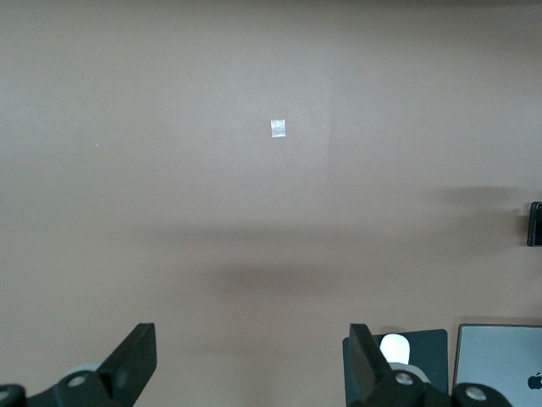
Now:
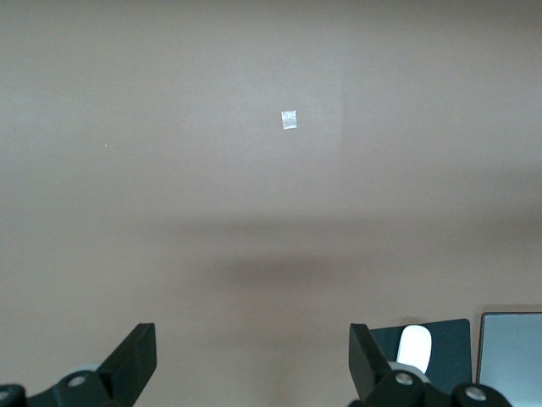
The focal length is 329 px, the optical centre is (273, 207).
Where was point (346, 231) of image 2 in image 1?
[330, 239]
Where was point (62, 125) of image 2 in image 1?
[54, 124]
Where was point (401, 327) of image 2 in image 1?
[381, 336]
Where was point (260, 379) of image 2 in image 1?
[240, 383]
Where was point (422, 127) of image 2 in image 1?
[406, 141]
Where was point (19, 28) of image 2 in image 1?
[16, 27]
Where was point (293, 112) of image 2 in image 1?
[282, 121]
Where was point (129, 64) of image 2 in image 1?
[124, 67]
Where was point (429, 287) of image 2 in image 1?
[409, 297]
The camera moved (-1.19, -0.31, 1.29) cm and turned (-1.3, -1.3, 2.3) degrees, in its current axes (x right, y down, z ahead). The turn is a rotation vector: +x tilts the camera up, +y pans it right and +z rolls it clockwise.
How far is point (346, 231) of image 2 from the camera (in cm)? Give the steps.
Match in image 1: (330, 239)
Lens distortion: small
With the camera's turn undone = (330, 239) rotated by (1.3, 1.3, -2.3) degrees = (339, 229)
Shift in x = 339 − 346 = -7 px, too small to triangulate
Depth by eye ≈ 60.0 cm
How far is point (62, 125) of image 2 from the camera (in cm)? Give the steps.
Match in image 1: (54, 124)
Lens distortion: small
With the camera's turn undone = (54, 124) rotated by (1.3, 1.3, -2.3) degrees = (60, 126)
Shift in x = 60 − 62 = -2 px, too small to triangulate
Depth by eye ≈ 57.3 cm
